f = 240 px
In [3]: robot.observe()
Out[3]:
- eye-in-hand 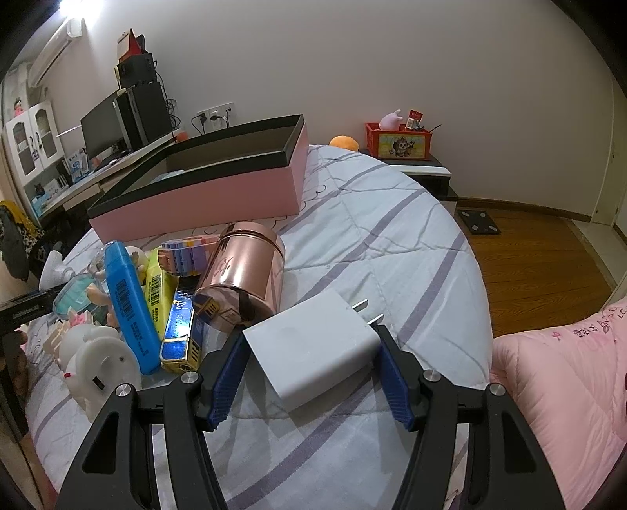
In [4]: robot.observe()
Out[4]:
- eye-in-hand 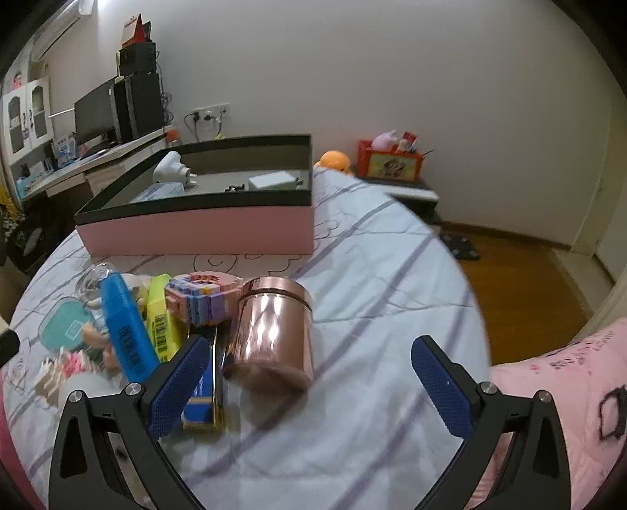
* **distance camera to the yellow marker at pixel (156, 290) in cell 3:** 15.0 centimeters
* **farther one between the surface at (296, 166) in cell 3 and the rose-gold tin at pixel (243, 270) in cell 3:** the surface at (296, 166) in cell 3
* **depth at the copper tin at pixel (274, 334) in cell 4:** 10.9 centimeters
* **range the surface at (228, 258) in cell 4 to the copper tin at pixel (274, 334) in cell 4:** 11.7 centimeters
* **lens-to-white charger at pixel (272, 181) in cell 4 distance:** 26.4 centimeters
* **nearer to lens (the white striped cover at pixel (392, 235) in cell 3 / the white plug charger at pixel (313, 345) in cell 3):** the white plug charger
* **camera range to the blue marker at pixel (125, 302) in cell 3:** 12.0 centimeters
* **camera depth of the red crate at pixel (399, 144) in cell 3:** 103.0 centimeters
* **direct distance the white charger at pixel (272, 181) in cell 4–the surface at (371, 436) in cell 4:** 25.9 centimeters
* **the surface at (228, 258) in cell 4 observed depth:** 20.4 centimeters
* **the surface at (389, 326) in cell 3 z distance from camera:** 11.9 centimeters
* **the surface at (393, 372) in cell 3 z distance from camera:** 8.0 centimeters
